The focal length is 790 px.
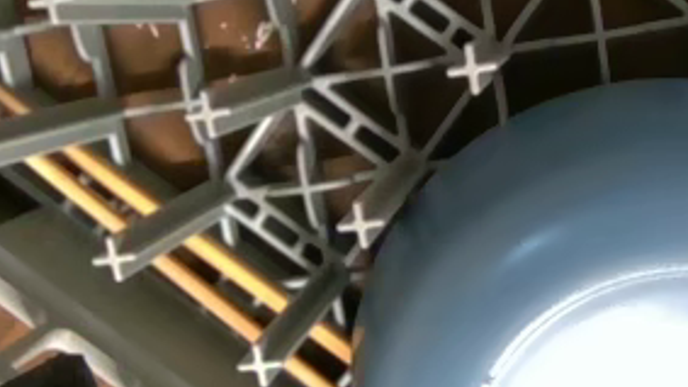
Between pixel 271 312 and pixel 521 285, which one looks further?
pixel 271 312

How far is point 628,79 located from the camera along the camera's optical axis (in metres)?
0.271

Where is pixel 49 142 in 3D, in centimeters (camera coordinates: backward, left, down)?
(-28.3, 9.7, -1.8)

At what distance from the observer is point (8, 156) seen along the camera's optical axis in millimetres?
267

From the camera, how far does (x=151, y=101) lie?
318 mm

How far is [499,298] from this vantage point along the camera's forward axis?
0.663ft

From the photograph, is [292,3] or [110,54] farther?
[110,54]

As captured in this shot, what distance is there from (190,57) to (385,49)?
7.4cm

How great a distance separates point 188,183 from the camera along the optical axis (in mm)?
328

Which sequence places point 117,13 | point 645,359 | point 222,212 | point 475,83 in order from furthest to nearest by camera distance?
point 222,212 > point 117,13 > point 475,83 > point 645,359

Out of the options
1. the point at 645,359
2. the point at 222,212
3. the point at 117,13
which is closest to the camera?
the point at 645,359

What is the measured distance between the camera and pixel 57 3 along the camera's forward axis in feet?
0.808

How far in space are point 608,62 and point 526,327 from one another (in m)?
0.119

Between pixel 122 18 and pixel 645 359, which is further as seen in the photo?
pixel 122 18

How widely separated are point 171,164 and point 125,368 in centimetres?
8.2

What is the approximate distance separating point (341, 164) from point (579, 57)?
9.8 centimetres

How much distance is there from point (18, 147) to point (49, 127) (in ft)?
0.052

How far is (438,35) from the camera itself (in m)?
0.279

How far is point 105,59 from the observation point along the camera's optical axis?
320mm

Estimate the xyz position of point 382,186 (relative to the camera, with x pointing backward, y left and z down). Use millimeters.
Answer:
(-266, -14, -3)

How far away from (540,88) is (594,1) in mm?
37

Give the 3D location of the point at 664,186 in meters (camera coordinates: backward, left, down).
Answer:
(-0.190, -0.081, -0.002)

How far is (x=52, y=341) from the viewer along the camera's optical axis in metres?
0.281
